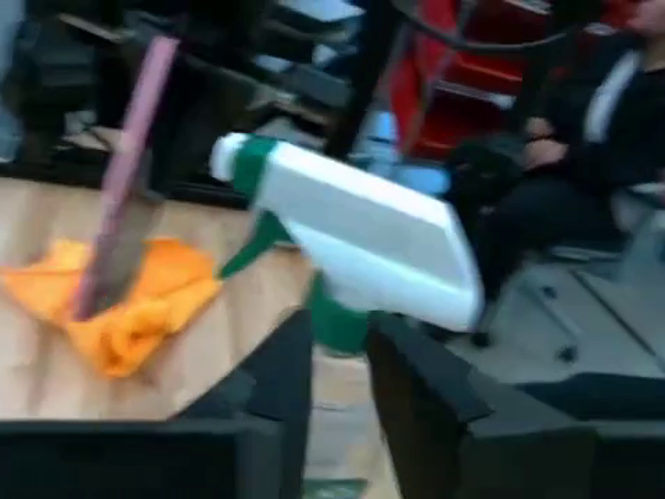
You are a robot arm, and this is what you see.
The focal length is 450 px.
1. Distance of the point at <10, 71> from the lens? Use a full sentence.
Along the camera's viewing axis, the point at <10, 71> is 46.8 centimetres out.
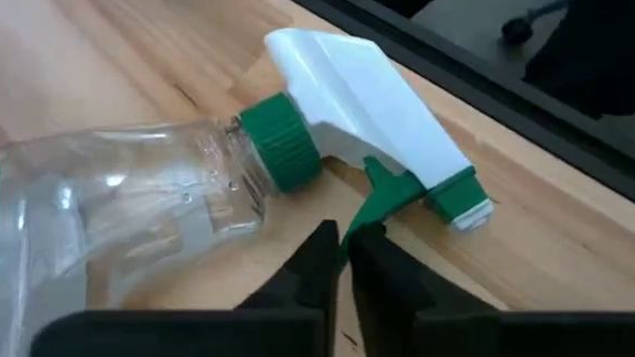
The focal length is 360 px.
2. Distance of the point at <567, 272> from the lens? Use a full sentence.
Along the camera's viewing axis, the point at <567, 272> is 11.7 centimetres out.
